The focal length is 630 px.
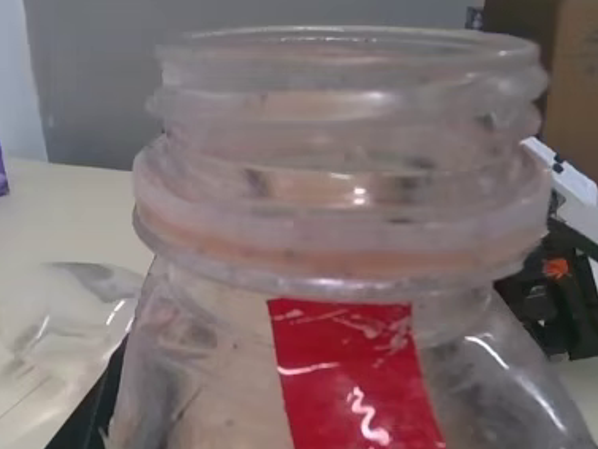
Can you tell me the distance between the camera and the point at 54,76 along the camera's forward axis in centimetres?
85.2

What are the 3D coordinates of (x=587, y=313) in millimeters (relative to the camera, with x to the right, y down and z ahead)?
(133, 41, 299)

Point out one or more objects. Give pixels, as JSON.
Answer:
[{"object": "cardboard box", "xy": [592, 26]}]

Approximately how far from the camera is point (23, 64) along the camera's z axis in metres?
0.838

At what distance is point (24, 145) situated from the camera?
856 millimetres

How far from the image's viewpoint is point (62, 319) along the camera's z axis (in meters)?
0.348

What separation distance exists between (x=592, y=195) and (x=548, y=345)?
0.247 ft

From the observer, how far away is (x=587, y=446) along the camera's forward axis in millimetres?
68

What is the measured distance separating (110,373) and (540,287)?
26.6cm

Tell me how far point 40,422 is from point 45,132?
66.7 centimetres

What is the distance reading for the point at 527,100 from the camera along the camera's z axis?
2.85 inches

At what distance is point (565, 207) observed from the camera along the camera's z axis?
29.5 centimetres

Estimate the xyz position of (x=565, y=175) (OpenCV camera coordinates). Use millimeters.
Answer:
(122, -22, 303)

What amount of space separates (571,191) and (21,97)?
2.486 ft

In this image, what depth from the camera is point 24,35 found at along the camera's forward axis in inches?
32.78
